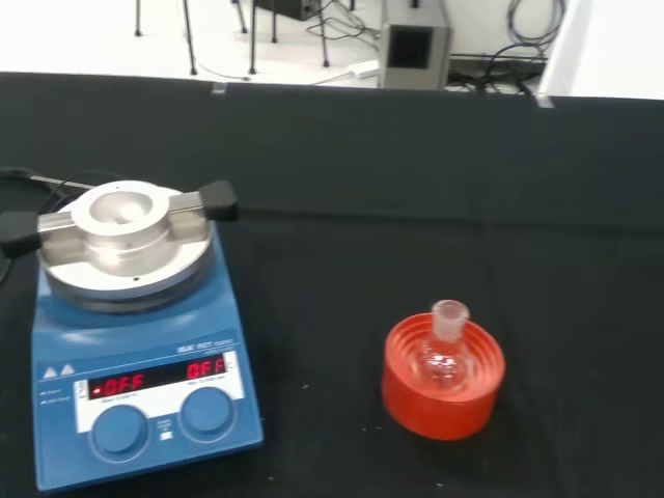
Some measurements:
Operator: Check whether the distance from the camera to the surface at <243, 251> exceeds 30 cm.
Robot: yes
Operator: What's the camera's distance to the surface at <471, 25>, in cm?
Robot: Looks like 254.2 cm.
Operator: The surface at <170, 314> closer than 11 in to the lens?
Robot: no
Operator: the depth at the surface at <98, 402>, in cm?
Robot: The depth is 47.0 cm.
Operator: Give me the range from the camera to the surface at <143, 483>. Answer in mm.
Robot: Around 469 mm.
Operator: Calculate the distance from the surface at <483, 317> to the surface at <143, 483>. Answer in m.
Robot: That's roughly 0.340 m.
